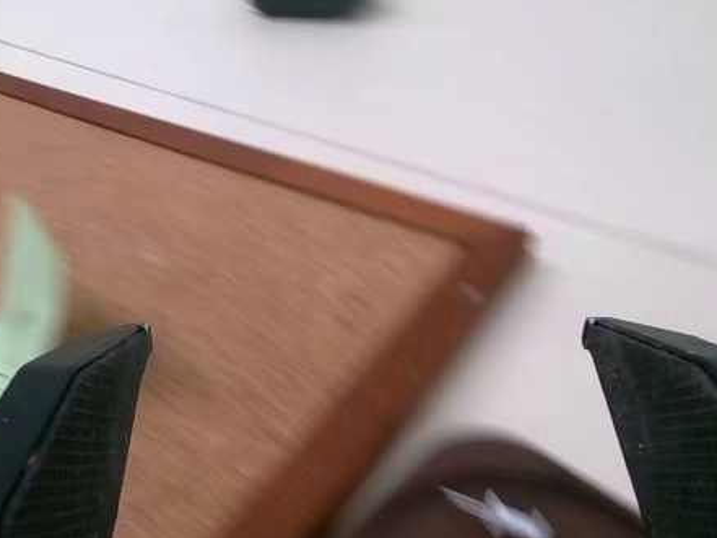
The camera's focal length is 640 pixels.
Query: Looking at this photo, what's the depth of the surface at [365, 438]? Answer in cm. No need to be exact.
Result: around 16 cm
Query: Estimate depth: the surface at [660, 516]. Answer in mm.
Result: around 85 mm
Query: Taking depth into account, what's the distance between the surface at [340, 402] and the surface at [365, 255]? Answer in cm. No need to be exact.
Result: around 7 cm
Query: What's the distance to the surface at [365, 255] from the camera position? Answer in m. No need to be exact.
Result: around 0.23 m
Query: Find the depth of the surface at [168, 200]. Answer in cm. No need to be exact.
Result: around 26 cm
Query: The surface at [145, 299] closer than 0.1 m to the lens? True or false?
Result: false
